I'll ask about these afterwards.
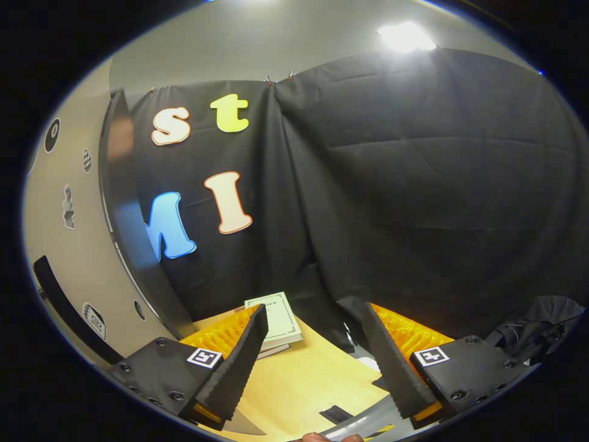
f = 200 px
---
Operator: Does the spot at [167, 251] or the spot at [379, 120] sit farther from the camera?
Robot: spot at [167, 251]
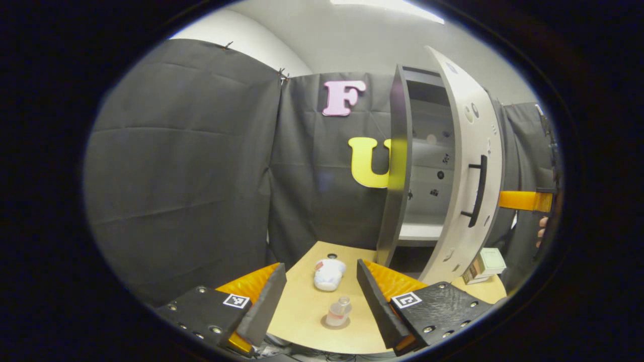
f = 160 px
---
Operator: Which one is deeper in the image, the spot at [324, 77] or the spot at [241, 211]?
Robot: spot at [324, 77]
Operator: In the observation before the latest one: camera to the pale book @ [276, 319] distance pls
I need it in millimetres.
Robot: 577
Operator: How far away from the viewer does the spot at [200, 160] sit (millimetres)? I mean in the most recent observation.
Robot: 609
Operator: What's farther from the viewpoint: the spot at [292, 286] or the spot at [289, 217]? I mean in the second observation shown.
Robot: spot at [289, 217]
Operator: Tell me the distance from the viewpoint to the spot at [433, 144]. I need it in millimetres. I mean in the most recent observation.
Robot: 622
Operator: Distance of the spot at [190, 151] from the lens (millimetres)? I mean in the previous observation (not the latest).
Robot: 752
